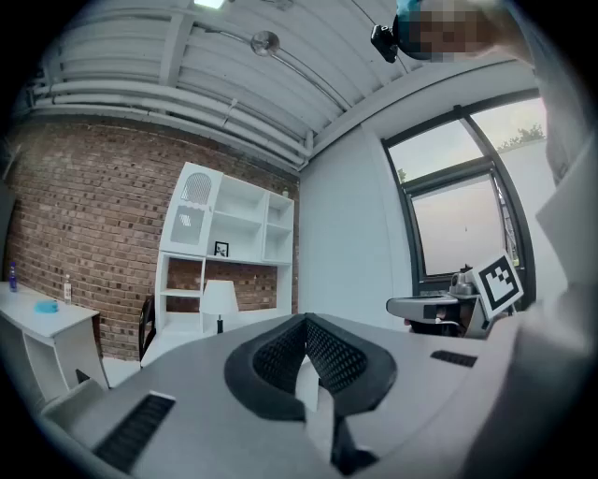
the point at (304, 246) depth value ... 1.6 m
the point at (228, 319) depth value ... 1.0 m
the point at (385, 137) depth value ... 1.2 m
the point at (357, 222) depth value ... 1.1 m
the point at (358, 197) depth value ... 1.2 m
the point at (295, 198) depth value ... 1.8 m
